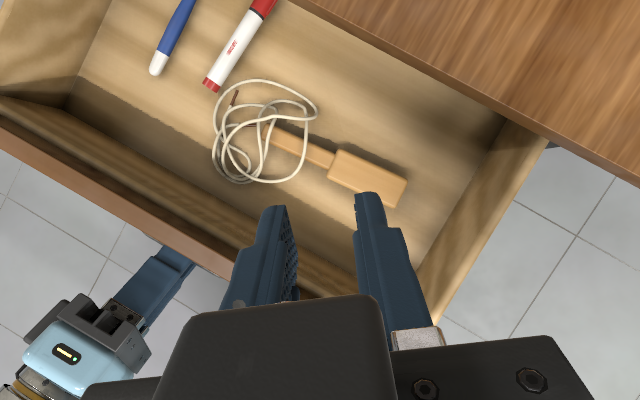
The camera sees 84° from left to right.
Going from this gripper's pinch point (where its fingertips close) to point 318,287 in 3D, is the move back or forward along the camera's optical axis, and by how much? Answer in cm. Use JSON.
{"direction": "forward", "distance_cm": 12.6}

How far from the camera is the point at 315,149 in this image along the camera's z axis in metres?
0.342

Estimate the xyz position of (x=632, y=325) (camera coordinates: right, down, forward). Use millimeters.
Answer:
(906, 364, 1031)

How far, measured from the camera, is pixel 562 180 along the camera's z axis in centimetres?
102.3

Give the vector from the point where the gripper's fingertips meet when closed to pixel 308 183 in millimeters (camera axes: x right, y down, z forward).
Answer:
(-14, -28, 211)

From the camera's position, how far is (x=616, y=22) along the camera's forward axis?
21.1cm

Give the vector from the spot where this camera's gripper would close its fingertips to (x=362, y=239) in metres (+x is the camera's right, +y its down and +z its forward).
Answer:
(0.012, 0.002, -0.038)

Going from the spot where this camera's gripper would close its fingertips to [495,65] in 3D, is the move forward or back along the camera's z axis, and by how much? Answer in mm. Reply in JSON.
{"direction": "forward", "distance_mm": 60}

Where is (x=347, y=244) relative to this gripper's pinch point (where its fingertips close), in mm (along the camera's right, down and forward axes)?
(26, 35, 212)

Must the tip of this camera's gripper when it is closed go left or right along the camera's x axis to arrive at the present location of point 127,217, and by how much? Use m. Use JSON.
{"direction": "left", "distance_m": 0.148}

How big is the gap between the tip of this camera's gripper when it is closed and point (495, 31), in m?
0.166

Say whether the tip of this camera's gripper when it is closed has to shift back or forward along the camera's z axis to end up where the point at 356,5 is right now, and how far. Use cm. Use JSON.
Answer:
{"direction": "forward", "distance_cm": 6.5}

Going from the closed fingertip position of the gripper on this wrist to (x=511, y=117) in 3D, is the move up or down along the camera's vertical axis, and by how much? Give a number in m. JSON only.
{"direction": "up", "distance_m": 0.065}

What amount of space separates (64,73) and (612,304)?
4.486 feet

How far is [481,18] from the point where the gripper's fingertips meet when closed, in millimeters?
167

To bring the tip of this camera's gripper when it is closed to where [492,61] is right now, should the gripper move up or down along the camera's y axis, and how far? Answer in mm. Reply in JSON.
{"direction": "up", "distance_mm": 96}

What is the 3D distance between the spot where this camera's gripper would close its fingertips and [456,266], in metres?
0.164

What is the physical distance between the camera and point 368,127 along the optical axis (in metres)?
0.361

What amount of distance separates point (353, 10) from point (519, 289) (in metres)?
1.076

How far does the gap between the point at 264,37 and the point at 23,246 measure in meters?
1.279
